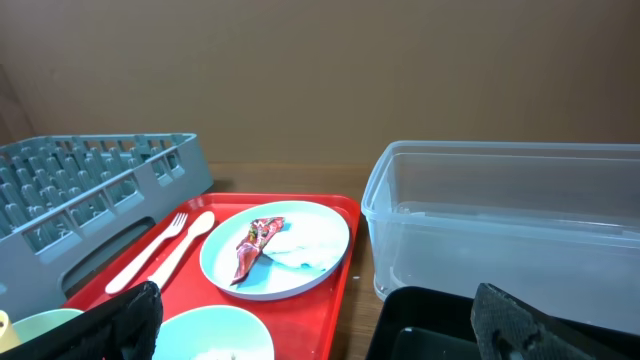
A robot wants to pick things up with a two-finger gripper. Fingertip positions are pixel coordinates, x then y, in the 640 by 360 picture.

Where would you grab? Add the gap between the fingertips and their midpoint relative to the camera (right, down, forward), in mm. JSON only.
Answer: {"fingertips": [[287, 280], [296, 313]], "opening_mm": 46, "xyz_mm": [-26, 120, 332]}

